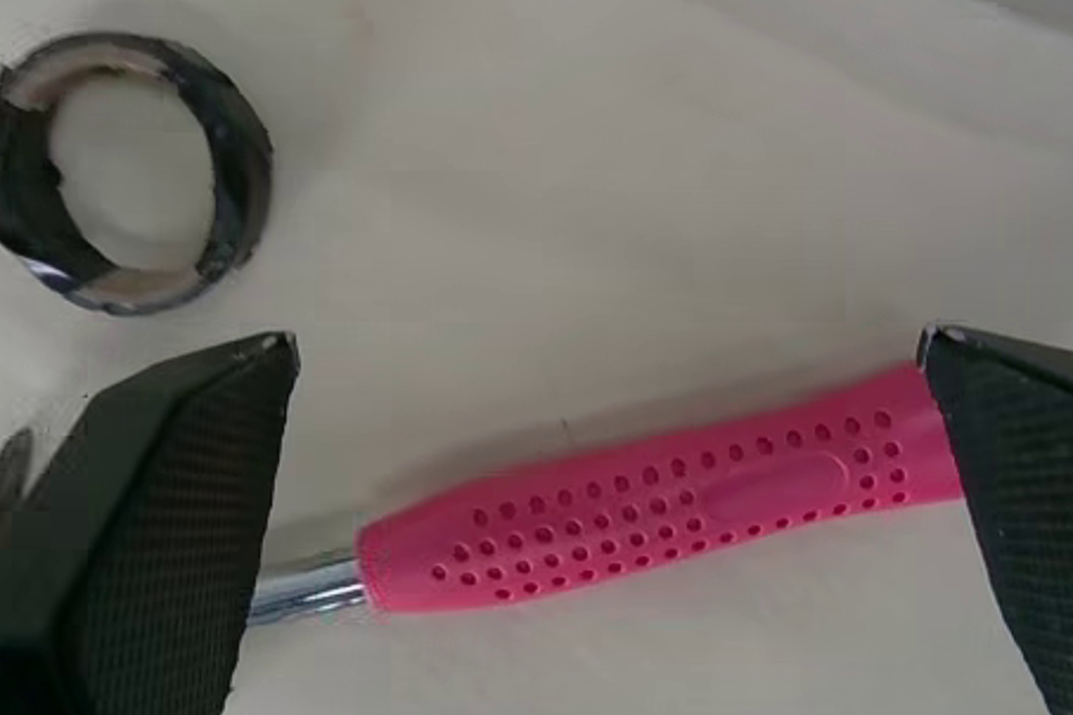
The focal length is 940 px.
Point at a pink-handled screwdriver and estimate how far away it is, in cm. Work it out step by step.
Position in the image: (572, 522)
Endpoints: (581, 455), (611, 579)
Apparent size = √((611 - 581)² + (579 - 455)²) = 128 px
Real size ≈ 2.2 cm
Depth = focal length · real size / apparent size = 940 · 2.2 / 128 = 16.2 cm
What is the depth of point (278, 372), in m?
0.098
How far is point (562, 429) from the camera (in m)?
0.172
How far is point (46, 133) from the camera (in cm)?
15.3
